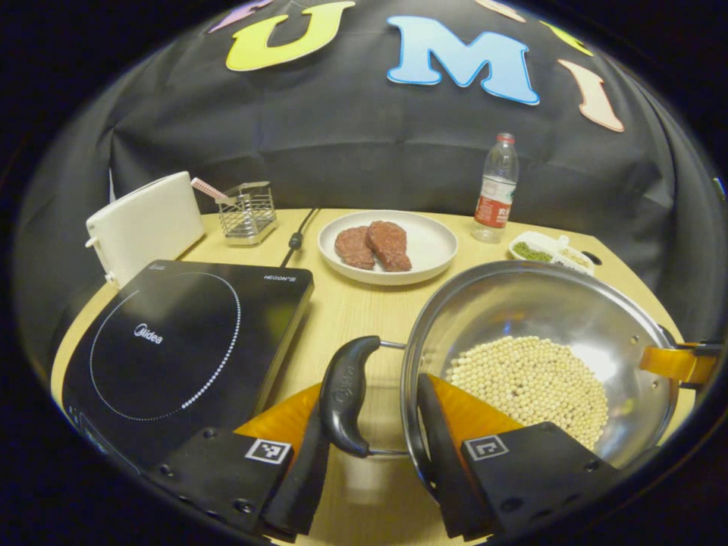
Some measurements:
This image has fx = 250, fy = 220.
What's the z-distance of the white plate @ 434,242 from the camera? About 0.385 metres from the camera.
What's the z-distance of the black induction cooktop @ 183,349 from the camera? About 0.152 metres from the camera.
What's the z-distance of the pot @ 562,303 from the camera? About 0.193 metres from the camera.
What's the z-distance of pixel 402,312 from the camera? About 0.269 metres from the camera.
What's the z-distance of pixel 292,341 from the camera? About 0.234 metres from the camera.
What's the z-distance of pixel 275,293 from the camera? About 0.216 metres from the camera.
